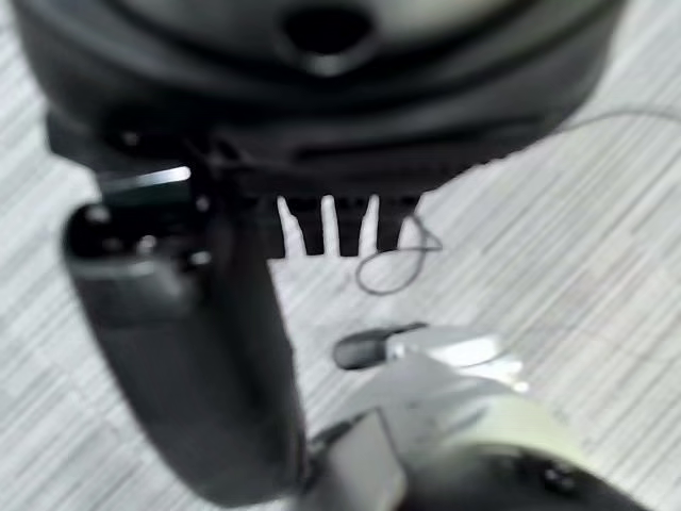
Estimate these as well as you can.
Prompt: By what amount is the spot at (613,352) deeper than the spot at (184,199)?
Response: 54.3 cm.

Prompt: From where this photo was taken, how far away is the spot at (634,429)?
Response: 61.1 cm.

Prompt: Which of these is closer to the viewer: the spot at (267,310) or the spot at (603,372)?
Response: The spot at (267,310).

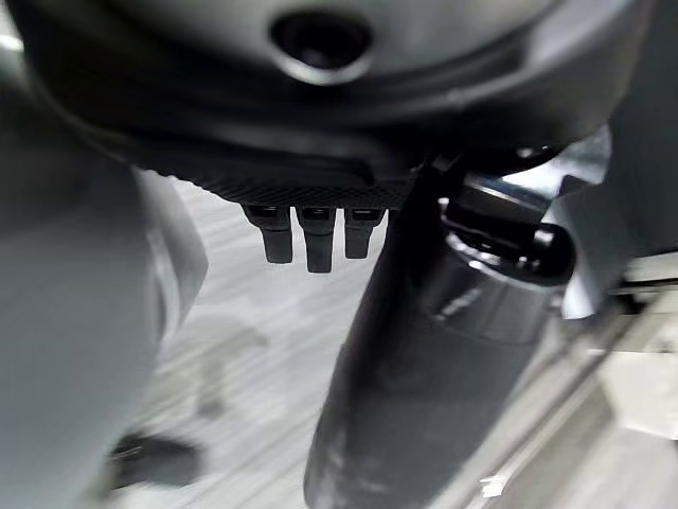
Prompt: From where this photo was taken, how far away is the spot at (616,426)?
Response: 95.3 cm.

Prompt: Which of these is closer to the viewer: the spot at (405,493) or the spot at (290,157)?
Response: The spot at (290,157).

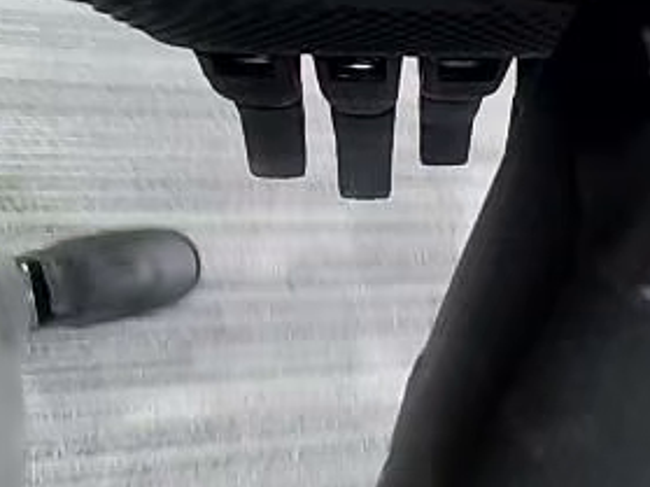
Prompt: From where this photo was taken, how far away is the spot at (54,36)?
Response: 57.6 cm.

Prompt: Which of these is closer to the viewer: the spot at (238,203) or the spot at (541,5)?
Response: The spot at (541,5).

